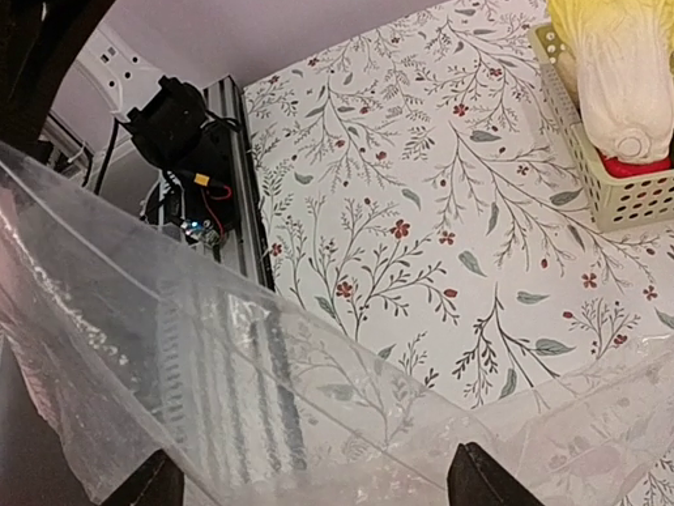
The distance from the camera to the basket at (x=648, y=199) is 29 cm.
Straight-line distance, the point at (x=421, y=81) to the basket at (x=648, y=199): 31 cm.
The point at (x=495, y=76) has a depth from the camera of 47 cm.
For the point at (x=299, y=102) versus the point at (x=525, y=115), the deeper object is the point at (x=299, y=102).
Depth-wise, of the point at (x=418, y=85) and the point at (x=230, y=47), the nearer is the point at (x=418, y=85).
Depth comparison of the point at (x=669, y=238) and the point at (x=421, y=81): the farther is the point at (x=421, y=81).
The actual distance between the point at (x=495, y=76) and the point at (x=230, y=47) is close to 39 cm.
